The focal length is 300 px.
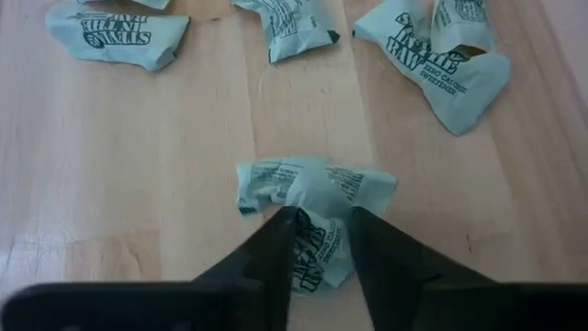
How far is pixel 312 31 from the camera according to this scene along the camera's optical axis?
4.74 inches

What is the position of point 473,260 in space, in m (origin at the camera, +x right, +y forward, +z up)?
(0.061, 0.102, -0.031)

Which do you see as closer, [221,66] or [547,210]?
[547,210]

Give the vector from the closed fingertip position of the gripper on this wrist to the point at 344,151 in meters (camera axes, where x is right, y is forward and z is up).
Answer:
(0.008, 0.006, 0.026)

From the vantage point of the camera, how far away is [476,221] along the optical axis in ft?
0.340

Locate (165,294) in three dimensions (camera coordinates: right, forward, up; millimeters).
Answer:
(-15, 35, -15)

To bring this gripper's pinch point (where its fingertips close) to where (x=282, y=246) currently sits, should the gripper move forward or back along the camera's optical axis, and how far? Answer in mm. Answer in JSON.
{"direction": "back", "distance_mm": 35}

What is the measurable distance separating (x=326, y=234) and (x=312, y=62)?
0.070 metres

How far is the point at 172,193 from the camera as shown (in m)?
0.122

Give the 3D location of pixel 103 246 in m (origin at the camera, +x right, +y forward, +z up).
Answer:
(-0.080, 0.122, -0.032)

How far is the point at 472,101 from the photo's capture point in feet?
0.349

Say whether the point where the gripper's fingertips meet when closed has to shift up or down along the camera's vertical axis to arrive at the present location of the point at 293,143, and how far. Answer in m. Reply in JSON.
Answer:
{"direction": "up", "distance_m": 0.029}

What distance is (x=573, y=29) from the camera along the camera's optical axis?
4.35 inches

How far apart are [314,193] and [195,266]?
5.6 cm

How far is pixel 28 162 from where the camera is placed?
5.32 inches

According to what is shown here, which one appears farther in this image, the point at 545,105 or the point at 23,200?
the point at 23,200

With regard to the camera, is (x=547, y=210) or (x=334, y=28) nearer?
(x=547, y=210)

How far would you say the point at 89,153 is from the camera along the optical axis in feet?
0.431

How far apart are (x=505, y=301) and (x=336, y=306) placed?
7.6cm

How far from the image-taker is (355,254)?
0.099 metres

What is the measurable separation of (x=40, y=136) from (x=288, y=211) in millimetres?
124

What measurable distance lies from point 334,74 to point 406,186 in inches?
2.07

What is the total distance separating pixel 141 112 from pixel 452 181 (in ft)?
0.430

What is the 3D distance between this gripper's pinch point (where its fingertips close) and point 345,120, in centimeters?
4.0

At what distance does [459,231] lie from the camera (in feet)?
0.341
